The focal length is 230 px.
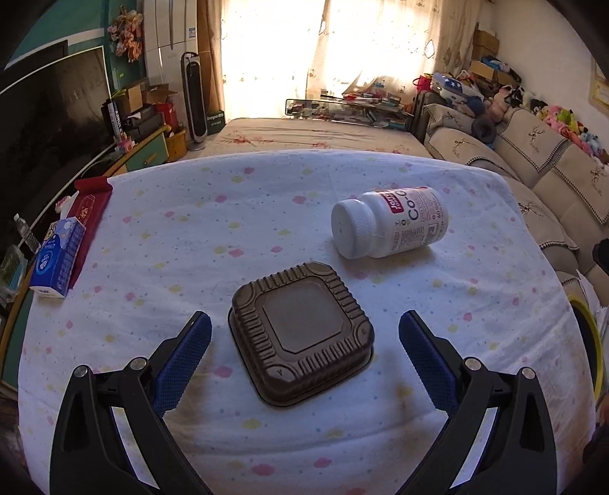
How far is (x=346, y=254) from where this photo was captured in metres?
0.15

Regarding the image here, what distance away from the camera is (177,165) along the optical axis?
20.3 centimetres

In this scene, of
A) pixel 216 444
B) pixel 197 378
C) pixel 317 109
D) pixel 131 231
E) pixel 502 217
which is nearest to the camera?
pixel 216 444

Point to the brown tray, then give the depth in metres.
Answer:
(300, 335), 0.094 metres

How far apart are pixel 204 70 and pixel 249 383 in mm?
2619

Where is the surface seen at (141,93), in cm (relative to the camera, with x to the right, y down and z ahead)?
(-127.0, -124.0, 119.5)

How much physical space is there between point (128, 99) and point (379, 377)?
6.587 ft

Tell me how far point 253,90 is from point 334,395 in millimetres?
2713

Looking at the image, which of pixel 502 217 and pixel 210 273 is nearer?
pixel 210 273

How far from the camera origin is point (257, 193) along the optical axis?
0.19 metres

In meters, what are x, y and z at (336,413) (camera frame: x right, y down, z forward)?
(0.016, 0.079, 0.093)

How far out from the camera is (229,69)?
1855 mm

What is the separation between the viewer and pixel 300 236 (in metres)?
0.17

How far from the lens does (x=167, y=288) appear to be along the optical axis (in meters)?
0.14

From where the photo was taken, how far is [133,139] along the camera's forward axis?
1.24m

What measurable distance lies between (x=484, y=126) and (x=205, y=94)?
2.63 metres

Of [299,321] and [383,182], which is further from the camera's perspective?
[383,182]

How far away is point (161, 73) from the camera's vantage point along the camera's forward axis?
1365 mm
